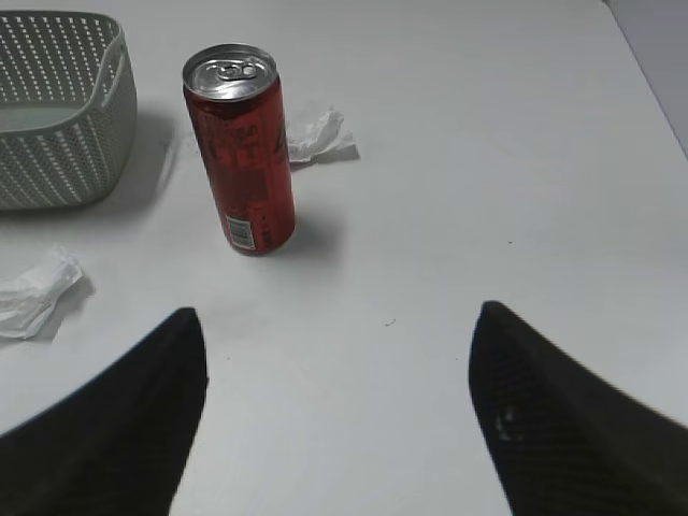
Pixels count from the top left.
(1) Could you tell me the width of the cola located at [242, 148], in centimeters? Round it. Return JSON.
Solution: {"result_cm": 5}
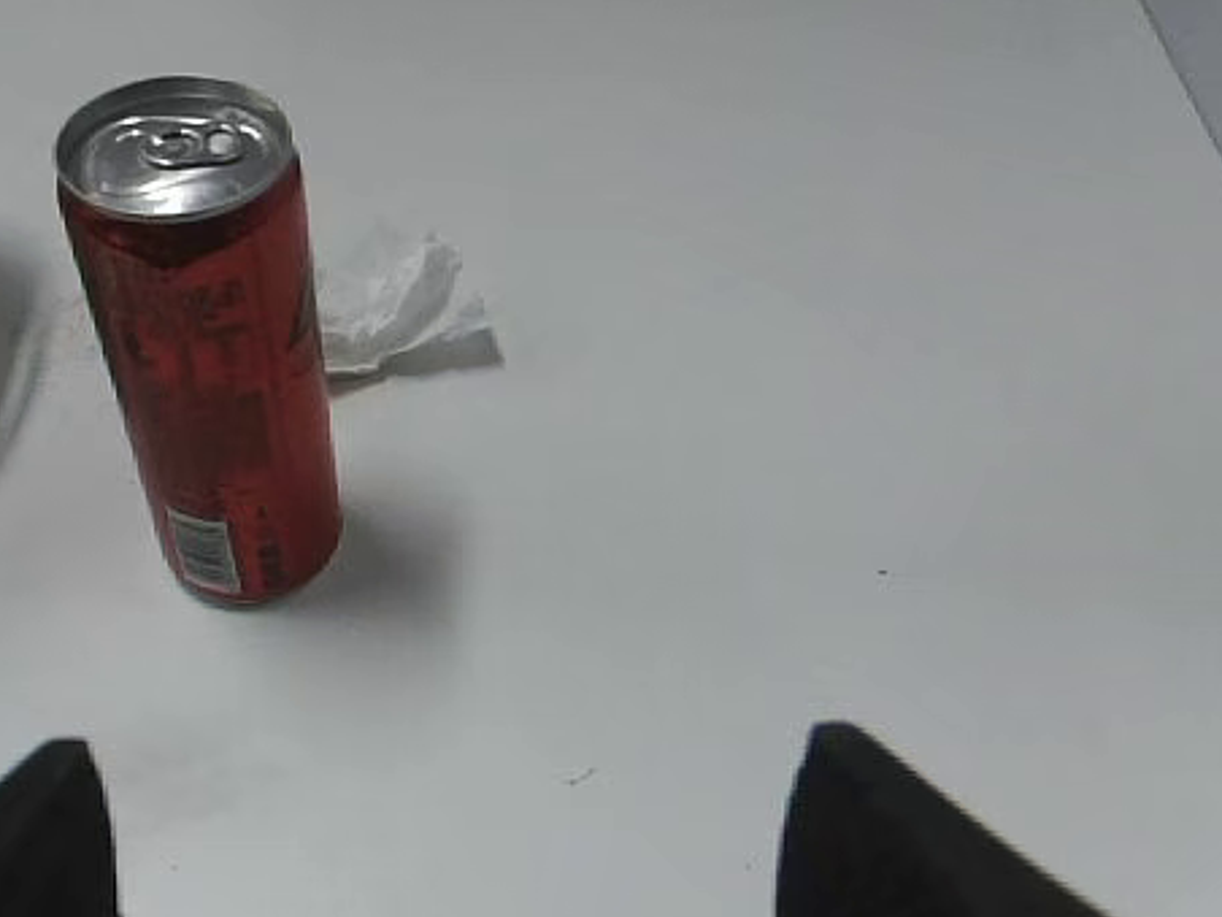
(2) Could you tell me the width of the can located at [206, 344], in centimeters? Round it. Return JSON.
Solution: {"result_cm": 5}
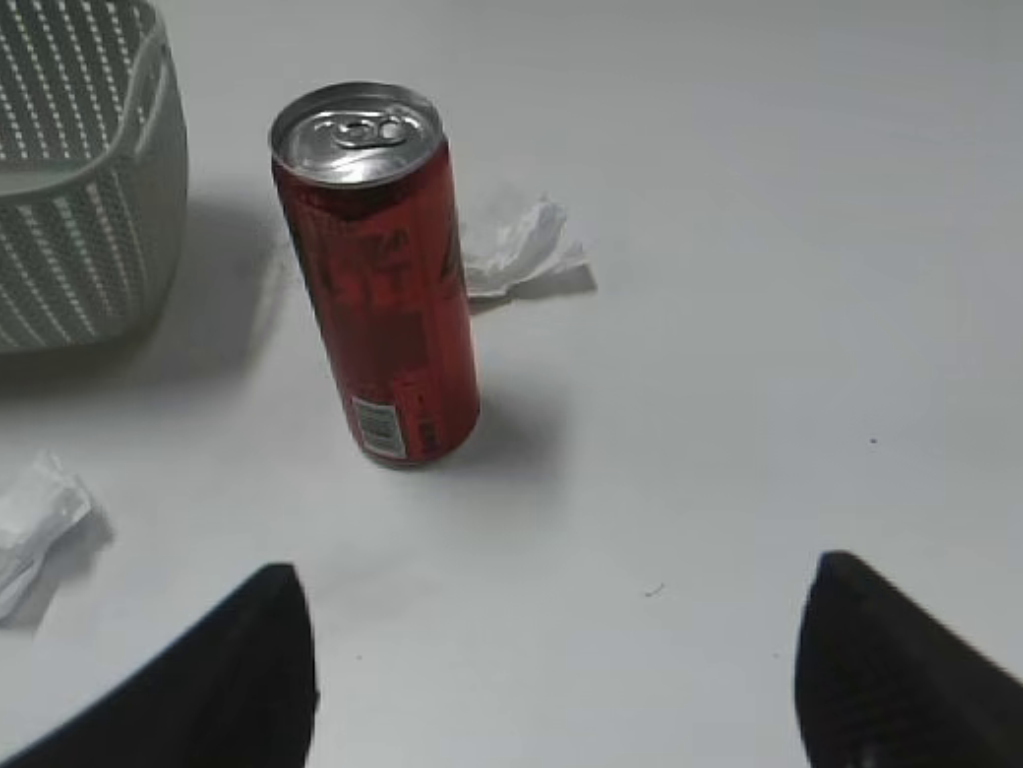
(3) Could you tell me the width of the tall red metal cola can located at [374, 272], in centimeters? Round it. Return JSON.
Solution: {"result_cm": 5}
